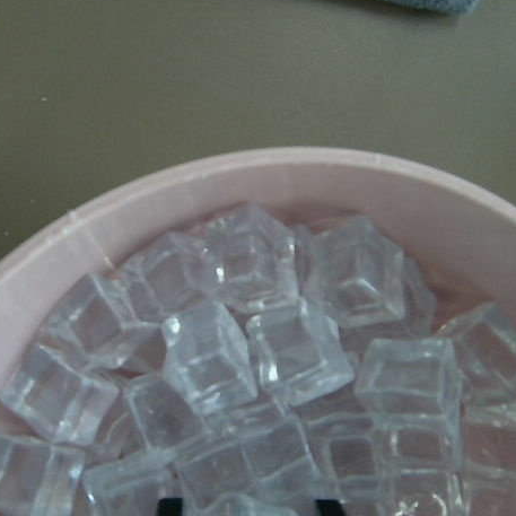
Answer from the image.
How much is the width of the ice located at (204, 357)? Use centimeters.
~2.5 centimeters
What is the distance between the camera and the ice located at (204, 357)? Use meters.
~0.151 meters
